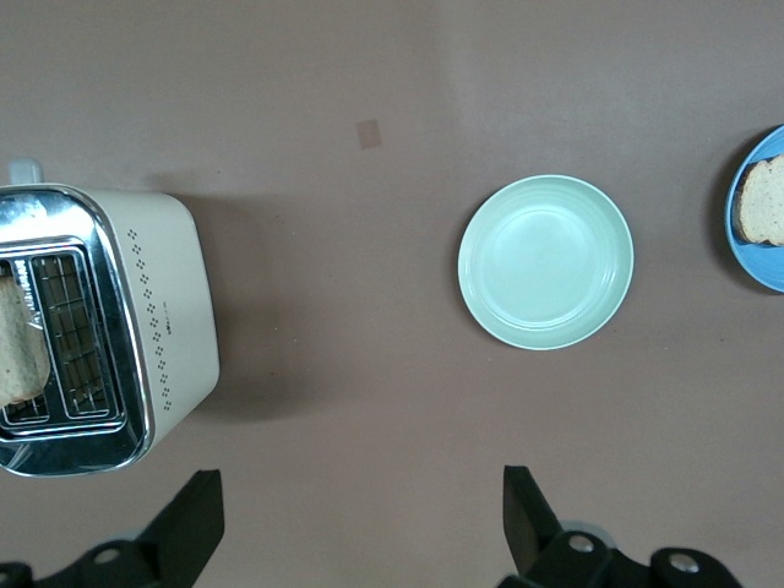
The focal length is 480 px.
What sign is the toaster's horizontal offset from centre if leftward counts as positive, negative or positive?

Positive.

If the toaster were slid left in the camera's view with the gripper held still, would the two get closer?

No.

